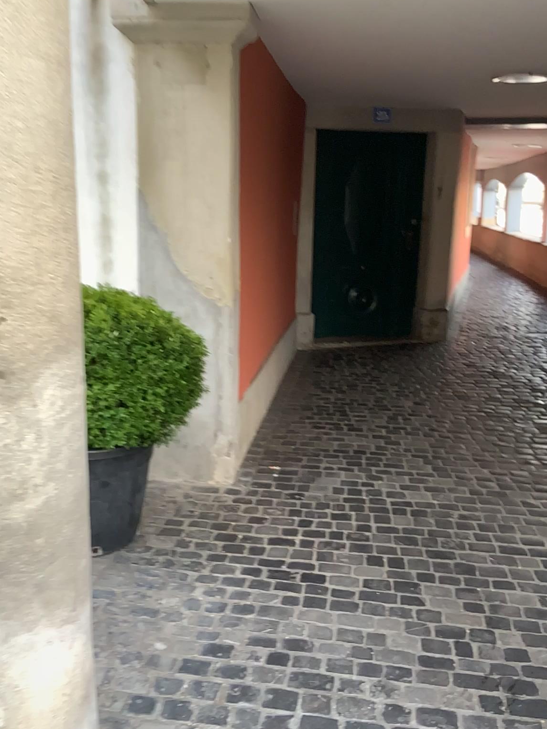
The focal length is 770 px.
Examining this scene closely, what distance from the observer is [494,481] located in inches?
149

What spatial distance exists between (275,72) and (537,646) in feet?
12.5

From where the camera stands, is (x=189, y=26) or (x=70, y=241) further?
(x=189, y=26)

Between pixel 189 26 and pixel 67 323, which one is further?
pixel 189 26

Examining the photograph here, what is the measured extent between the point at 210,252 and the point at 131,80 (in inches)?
32.5

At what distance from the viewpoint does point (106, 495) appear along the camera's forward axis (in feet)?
9.51

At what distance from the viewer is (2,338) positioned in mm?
1477

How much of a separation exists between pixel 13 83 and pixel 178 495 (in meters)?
2.43

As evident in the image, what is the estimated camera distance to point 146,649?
7.84ft

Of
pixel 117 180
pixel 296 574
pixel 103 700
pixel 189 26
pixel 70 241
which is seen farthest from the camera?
pixel 117 180

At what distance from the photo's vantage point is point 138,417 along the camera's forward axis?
8.89 ft

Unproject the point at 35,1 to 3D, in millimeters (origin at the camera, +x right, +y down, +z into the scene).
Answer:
(-440, -669, 1394)

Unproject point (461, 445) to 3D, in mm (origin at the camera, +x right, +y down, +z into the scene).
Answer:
(1039, 448, 4266)

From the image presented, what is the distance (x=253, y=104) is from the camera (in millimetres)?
4790

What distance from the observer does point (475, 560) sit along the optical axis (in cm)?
300

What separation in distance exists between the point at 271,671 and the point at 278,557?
0.70 metres

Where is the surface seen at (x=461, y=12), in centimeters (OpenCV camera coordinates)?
(79, -148, 318)

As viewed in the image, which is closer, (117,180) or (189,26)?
(189,26)

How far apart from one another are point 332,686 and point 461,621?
1.87ft

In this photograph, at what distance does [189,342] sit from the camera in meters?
3.01

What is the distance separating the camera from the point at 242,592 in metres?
2.73

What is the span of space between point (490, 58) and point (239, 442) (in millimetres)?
2549

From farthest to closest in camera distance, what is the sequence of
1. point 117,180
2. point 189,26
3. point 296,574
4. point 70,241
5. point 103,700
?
point 117,180, point 189,26, point 296,574, point 103,700, point 70,241
